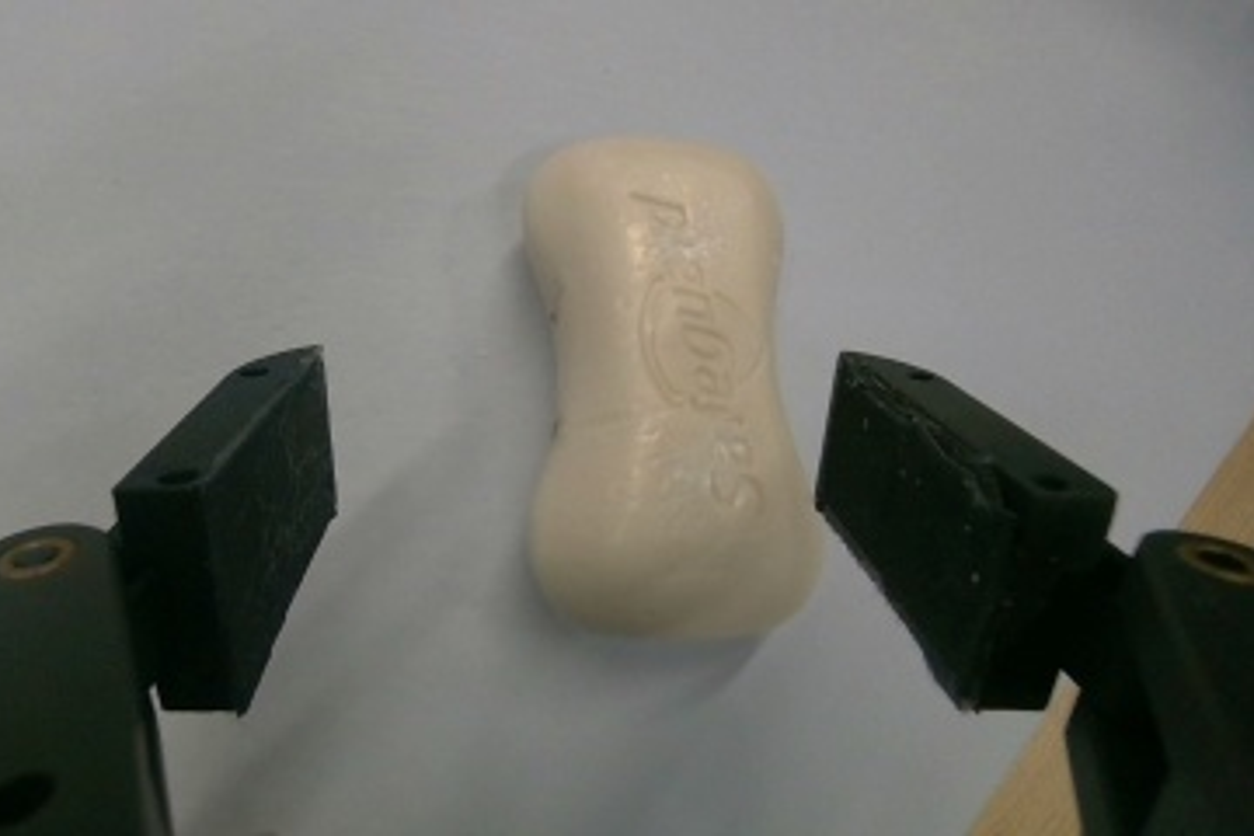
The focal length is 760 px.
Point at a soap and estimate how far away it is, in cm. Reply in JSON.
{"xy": [674, 531], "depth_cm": 11.4}
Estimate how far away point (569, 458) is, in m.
0.123
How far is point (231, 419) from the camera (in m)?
0.082
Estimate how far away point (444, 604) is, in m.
0.136
